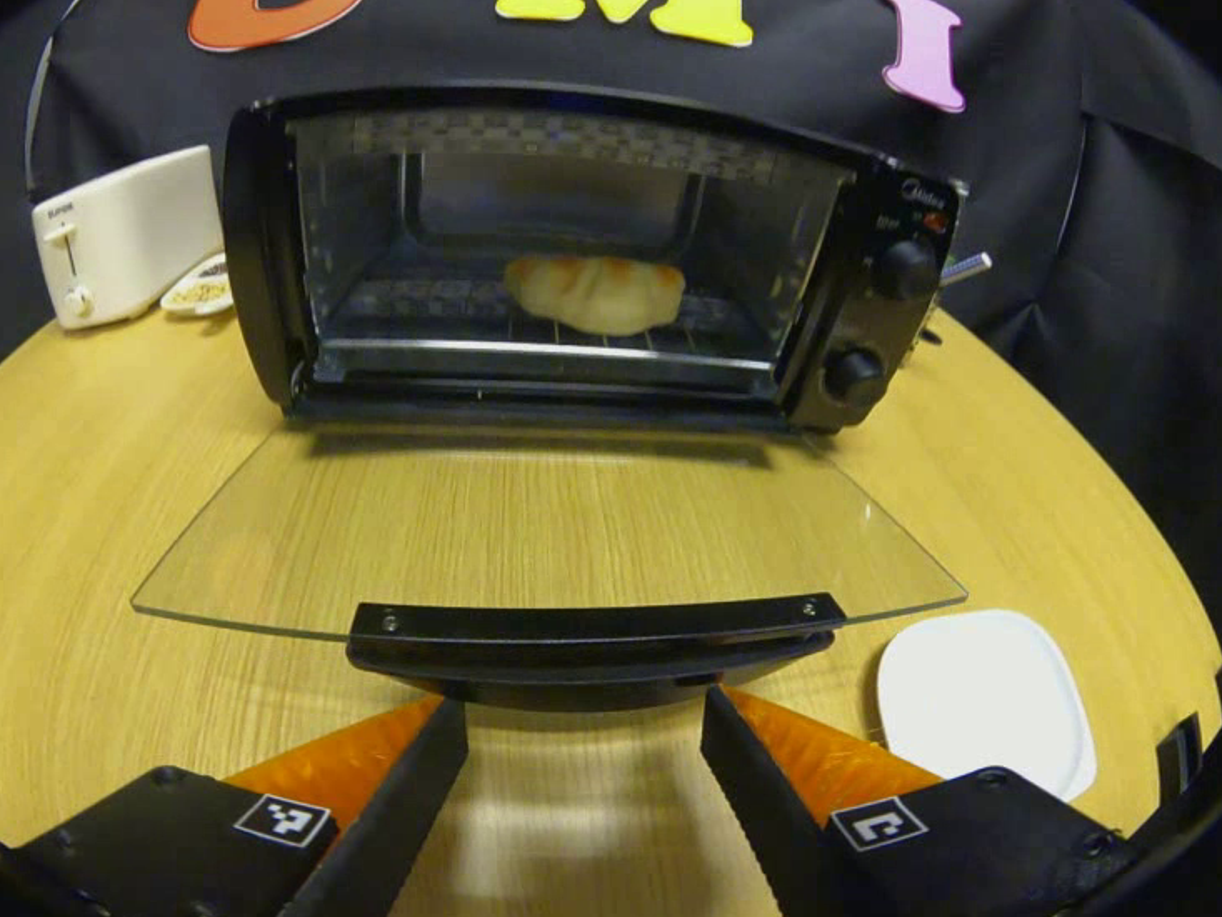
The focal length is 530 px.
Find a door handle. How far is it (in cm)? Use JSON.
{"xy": [590, 641], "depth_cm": 11.8}
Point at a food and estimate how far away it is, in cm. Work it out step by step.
Position in the image: (595, 290)
Edge pixels: (512, 297), (682, 297)
Size in the image = 682 - 512 = 170 px
Physical size ~ 8.1 cm
Depth = focal length * physical size / size in the image = 530 * 8.1 / 170 = 25.3 cm
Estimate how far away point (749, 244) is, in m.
0.251
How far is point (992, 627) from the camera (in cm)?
18.0
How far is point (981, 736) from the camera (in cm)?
13.9
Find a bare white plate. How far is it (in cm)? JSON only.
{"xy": [984, 694], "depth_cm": 15.4}
